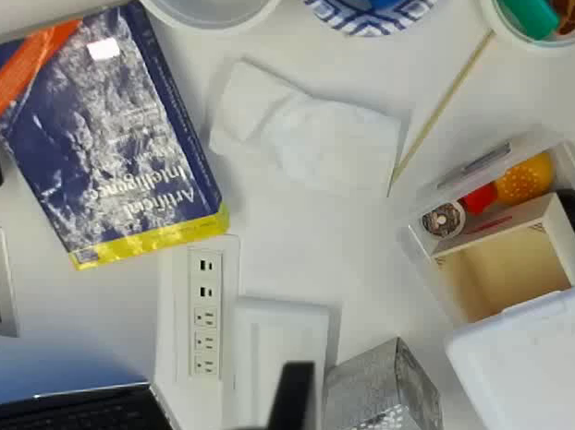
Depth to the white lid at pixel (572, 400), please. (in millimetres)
Close to 738 millimetres.
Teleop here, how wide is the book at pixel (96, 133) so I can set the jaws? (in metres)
Maybe 0.186 metres.
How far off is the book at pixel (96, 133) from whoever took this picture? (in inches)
It's about 26.5 inches away.
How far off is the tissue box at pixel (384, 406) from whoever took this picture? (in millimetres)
744 millimetres or so.
